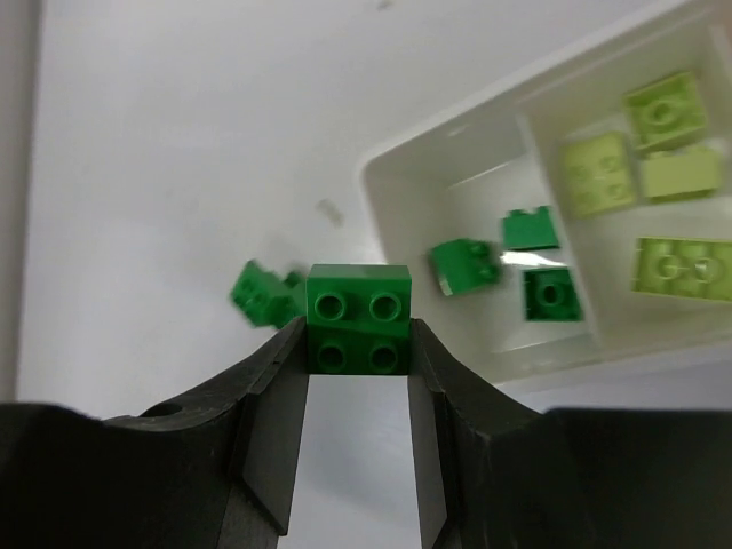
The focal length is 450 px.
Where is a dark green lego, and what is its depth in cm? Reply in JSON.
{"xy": [550, 297], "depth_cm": 26.5}
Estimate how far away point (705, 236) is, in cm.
24.0
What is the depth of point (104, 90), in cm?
54.6
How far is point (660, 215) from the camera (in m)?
0.25
